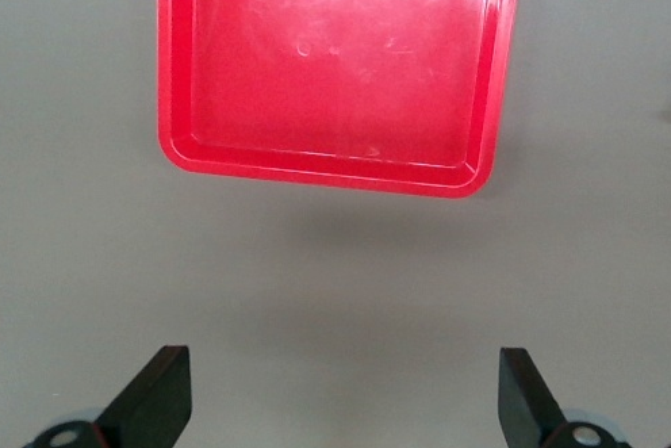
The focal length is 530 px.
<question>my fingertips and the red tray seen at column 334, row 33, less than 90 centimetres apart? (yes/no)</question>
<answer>Yes.</answer>
